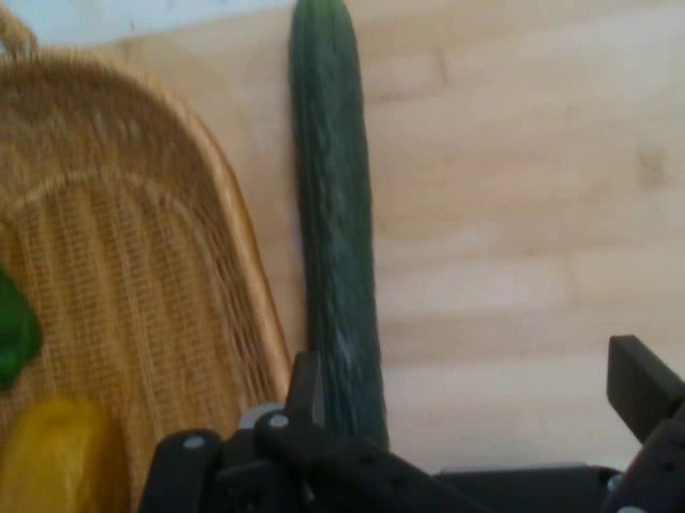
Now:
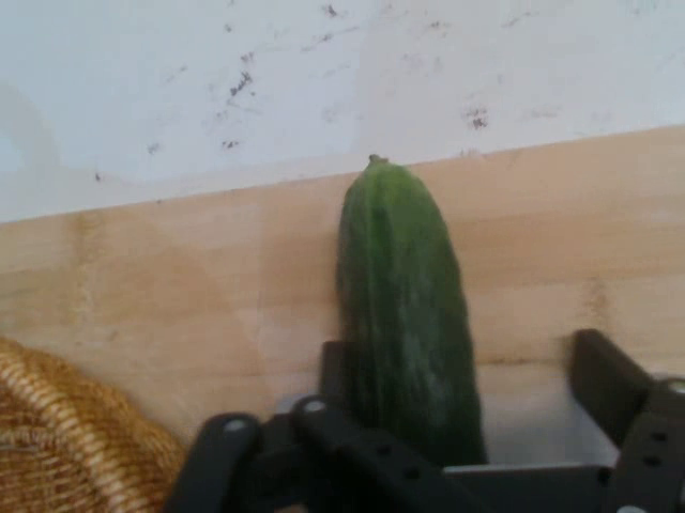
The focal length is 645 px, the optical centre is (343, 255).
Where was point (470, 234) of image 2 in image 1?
[368, 34]
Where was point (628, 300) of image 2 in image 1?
[455, 63]
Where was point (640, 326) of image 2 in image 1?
[460, 76]
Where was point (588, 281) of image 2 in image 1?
[433, 55]
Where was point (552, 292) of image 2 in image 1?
[414, 62]
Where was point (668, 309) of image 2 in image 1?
[475, 65]
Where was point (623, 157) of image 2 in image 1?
out of view
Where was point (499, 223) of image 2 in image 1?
[384, 26]
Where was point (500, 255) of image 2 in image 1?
[385, 44]
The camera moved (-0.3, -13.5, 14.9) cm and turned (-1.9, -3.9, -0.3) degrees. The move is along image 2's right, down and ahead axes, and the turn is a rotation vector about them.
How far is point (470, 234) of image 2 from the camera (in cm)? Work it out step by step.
Same point in image 1: (368, 34)
Lens distortion: small
With the camera's turn undone = (368, 34) rotated by (1.9, 3.9, 0.3) degrees = (414, 9)
Disparity in y = 9 - 234 = -225 px
Pixels from centre = 9 - 255 = -246 px
Depth = (focal length * move down - pixels from centre * move ahead) / disparity = (645 * (-13.5) - (-246) * 14.9) / (-225) = (-8707.5 - (-3665.4)) / (-225) = -5042.1 / (-225) = 22.4 cm
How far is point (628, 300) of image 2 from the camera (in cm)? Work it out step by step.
Same point in image 1: (455, 63)
Lens distortion: small
With the camera's turn undone = (455, 63) rotated by (1.9, 3.9, 0.3) degrees = (503, 37)
Disparity in y = 37 - 300 = -263 px
Pixels from centre = 37 - 255 = -218 px
Depth = (focal length * move down - pixels from centre * move ahead) / disparity = (645 * (-13.5) - (-218) * 14.9) / (-263) = (-8707.5 - (-3248.2)) / (-263) = -5459.3 / (-263) = 20.8 cm
